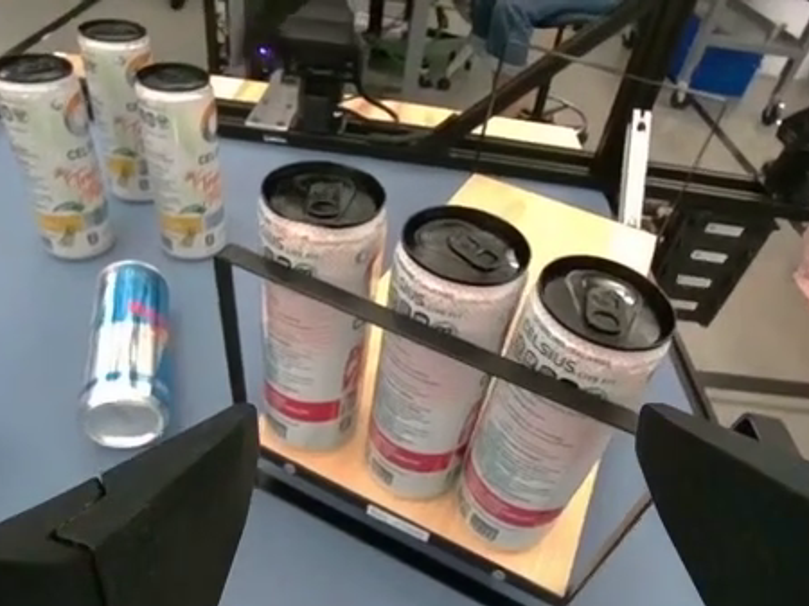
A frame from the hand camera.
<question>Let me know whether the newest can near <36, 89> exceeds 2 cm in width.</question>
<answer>yes</answer>
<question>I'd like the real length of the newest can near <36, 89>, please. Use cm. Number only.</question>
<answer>15.5</answer>
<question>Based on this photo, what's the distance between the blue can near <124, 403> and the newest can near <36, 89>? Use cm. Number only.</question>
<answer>23.0</answer>
